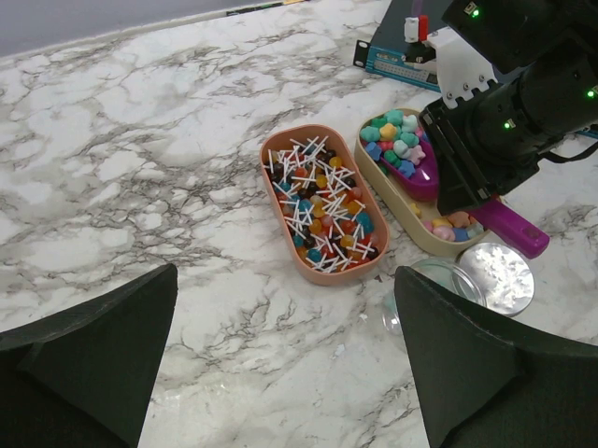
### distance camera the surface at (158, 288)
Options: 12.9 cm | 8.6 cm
12.9 cm

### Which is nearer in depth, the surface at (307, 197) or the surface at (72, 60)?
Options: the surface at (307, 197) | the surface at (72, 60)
the surface at (307, 197)

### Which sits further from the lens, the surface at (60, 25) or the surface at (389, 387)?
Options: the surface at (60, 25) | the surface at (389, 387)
the surface at (60, 25)

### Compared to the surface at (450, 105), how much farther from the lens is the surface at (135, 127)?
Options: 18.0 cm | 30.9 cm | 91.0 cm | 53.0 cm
18.0 cm

